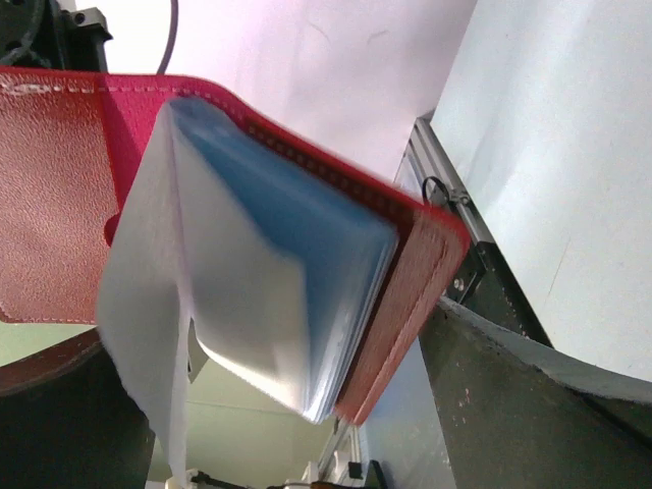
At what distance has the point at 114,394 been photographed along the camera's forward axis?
94mm

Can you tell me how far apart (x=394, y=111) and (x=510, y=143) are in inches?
13.56

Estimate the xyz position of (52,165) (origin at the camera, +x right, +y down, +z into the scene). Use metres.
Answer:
(-0.076, -0.022, 0.116)

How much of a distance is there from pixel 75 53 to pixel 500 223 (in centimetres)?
42.5

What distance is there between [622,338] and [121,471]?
330 mm

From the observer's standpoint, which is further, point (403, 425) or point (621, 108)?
point (403, 425)

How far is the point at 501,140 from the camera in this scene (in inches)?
20.28

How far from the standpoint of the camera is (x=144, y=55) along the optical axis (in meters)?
0.716

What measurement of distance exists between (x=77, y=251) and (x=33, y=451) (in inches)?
3.43

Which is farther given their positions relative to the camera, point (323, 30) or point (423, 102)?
point (423, 102)

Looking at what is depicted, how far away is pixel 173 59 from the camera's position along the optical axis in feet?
2.377

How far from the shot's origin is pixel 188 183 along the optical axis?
9.4 cm

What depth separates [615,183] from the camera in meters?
0.341

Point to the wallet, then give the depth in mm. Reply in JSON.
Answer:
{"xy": [16, 173], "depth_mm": 117}

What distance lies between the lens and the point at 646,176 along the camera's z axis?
0.316m

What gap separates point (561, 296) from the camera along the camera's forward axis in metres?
0.377

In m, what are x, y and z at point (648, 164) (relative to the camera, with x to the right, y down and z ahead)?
(0.222, -0.055, 0.315)

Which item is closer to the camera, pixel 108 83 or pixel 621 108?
pixel 108 83
